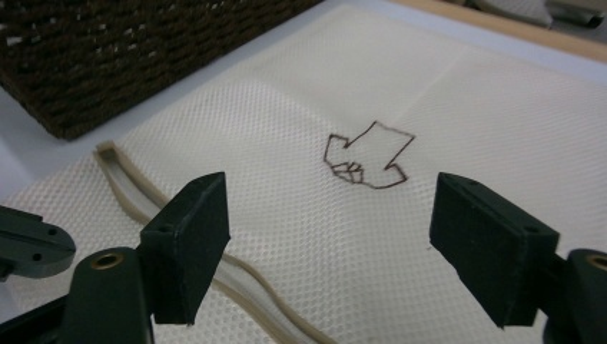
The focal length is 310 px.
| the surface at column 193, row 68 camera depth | 28 cm |
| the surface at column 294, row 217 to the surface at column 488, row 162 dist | 13 cm |
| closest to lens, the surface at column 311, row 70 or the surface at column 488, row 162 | the surface at column 488, row 162 |
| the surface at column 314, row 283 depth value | 16 cm |
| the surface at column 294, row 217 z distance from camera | 18 cm |
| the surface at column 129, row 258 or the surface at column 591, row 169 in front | the surface at column 129, row 258 |
